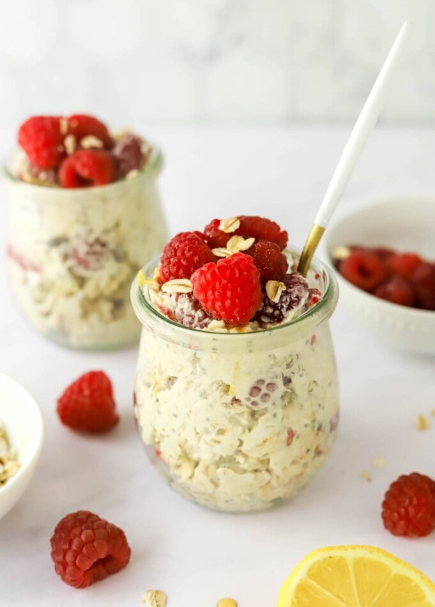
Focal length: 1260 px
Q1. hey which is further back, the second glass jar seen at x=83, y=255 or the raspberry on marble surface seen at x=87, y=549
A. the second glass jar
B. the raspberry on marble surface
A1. A

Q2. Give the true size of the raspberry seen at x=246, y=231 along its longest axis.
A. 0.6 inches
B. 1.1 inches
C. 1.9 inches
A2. B

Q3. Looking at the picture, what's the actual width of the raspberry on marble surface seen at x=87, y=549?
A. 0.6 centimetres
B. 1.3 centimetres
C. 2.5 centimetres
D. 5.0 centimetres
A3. C

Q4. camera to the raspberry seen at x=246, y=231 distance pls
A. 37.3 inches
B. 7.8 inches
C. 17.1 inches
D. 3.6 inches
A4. C

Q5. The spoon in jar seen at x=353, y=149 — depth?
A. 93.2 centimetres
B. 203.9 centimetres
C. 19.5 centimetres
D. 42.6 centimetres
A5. D

